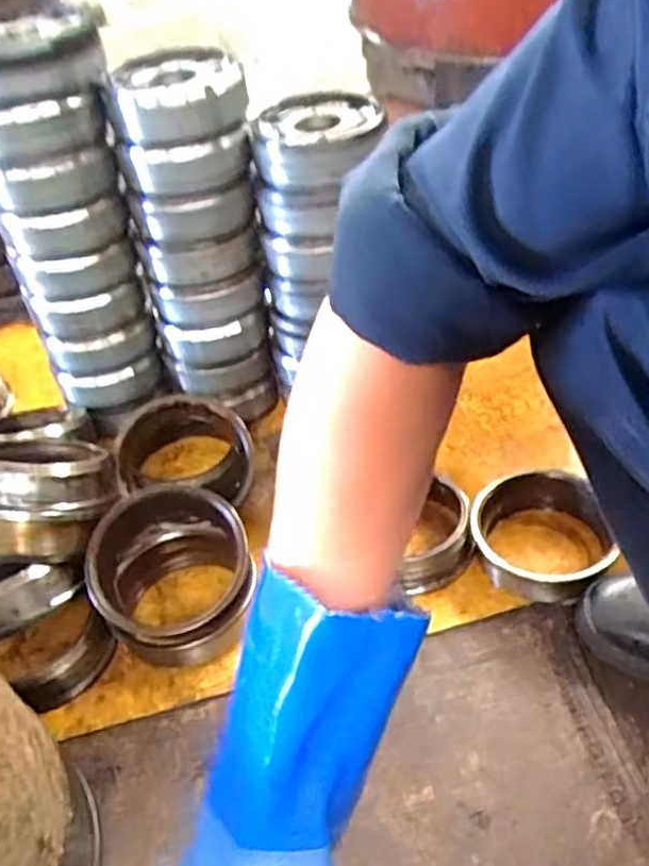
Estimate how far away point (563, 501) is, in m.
0.641
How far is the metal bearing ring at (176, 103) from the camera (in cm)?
66.6
